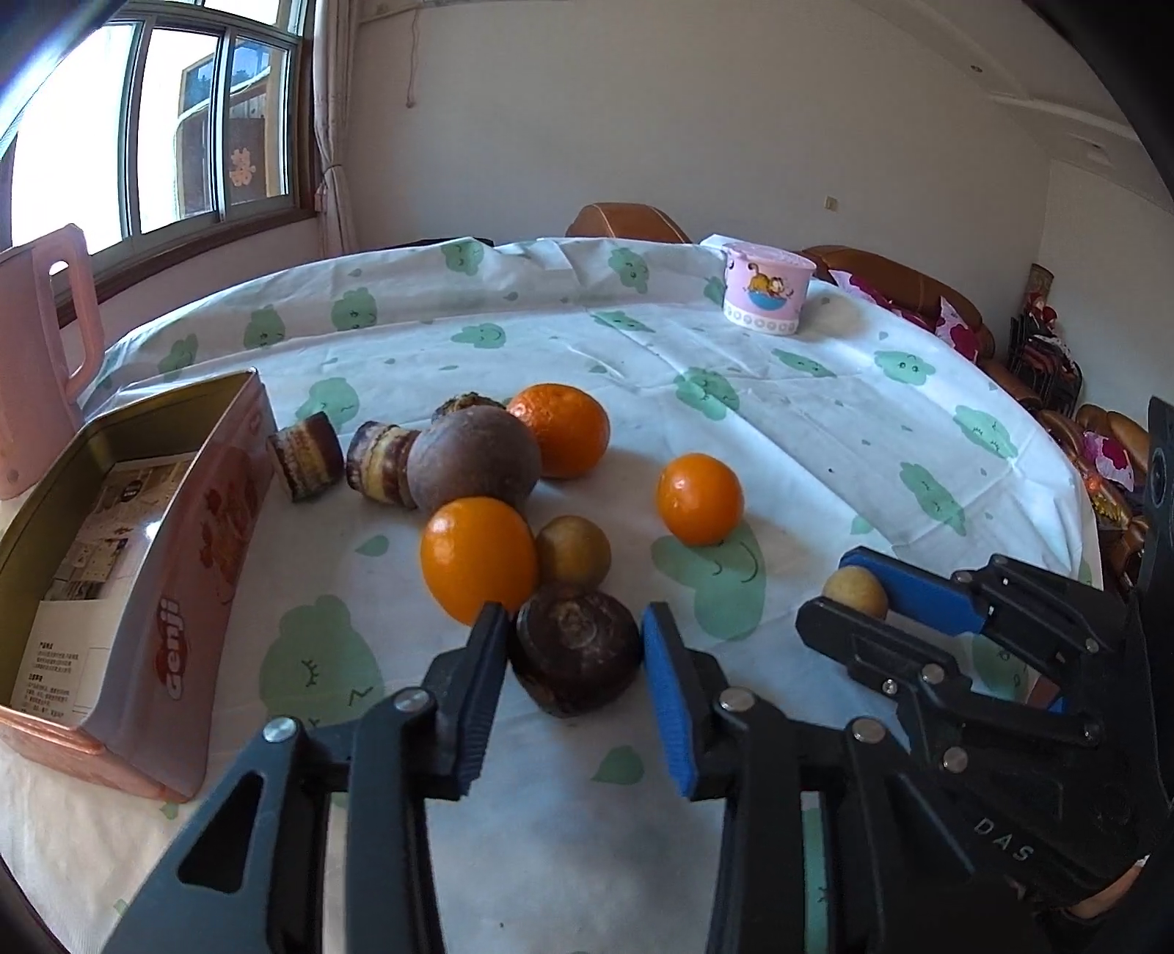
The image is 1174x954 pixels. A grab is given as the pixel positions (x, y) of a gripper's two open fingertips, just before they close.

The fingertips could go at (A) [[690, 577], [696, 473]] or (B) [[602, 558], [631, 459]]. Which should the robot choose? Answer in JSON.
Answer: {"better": "A", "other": "misses"}

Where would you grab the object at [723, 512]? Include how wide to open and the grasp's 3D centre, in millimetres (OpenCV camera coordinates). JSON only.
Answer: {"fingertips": [[618, 489], [774, 539]], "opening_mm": 66, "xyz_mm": [48, 5, 171]}

